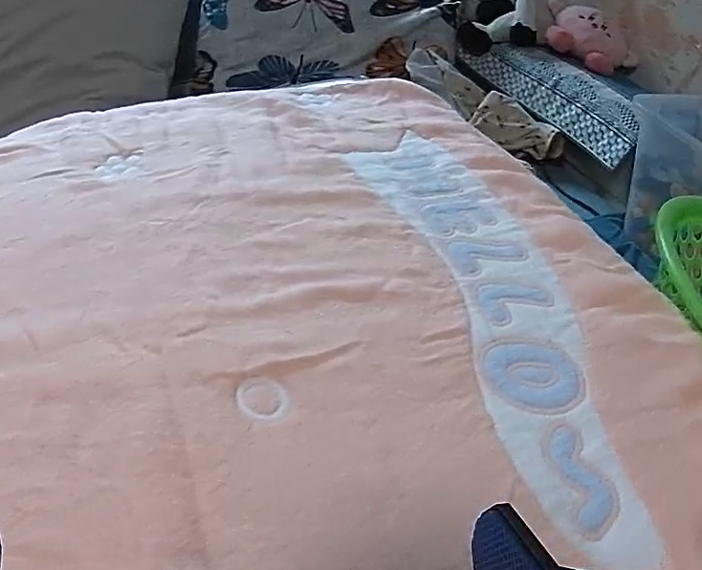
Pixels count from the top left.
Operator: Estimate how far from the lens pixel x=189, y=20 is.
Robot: ~1.132 meters
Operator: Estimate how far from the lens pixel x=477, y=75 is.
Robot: ~1.332 meters
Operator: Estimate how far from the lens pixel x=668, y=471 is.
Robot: ~0.258 meters
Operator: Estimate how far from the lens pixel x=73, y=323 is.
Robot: ~0.303 meters
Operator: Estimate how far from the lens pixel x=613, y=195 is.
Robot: ~1.059 meters
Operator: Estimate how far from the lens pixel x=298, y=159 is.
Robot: ~0.470 meters
